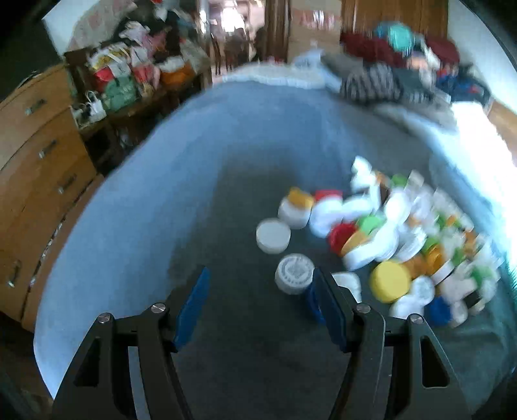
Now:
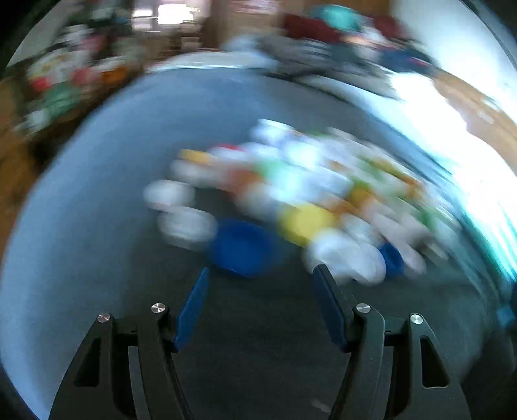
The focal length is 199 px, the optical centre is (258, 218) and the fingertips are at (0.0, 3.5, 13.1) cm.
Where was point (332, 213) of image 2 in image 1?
[410, 271]
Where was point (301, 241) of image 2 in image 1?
[388, 301]
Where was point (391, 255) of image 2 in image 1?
[442, 310]
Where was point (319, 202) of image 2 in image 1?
[403, 260]
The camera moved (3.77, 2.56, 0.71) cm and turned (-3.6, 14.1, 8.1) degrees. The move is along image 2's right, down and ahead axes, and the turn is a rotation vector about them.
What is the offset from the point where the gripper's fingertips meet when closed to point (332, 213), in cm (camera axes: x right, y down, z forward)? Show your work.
Same point in image 1: (410, 271)
Lens distortion: too large to triangulate
Depth by eye: about 15.6 cm
Right of the camera: about 6.0 cm
Down from the camera: about -0.5 cm
Offset = (right, down, depth) - fingertips = (6.0, -0.5, 15.6) - (0.0, 3.5, 13.1) = (6.0, -4.0, 2.5) cm
Between the fingers? no
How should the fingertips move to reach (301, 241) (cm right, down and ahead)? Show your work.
Same point in image 1: (388, 301)
Lens distortion: too large to triangulate
Depth by eye: about 13.9 cm
Right of the camera = (x - centre x) * depth / focal length = (301 - 258) * 13.9 / 199 = 3.0 cm
Down from the camera = (y - centre y) * depth / focal length = (241 - 218) * 13.9 / 199 = 1.6 cm
Offset = (right, down, depth) - fingertips = (3.0, 1.6, 13.9) - (0.0, 3.5, 13.1) = (3.0, -1.9, 0.8) cm
Between the fingers? maybe
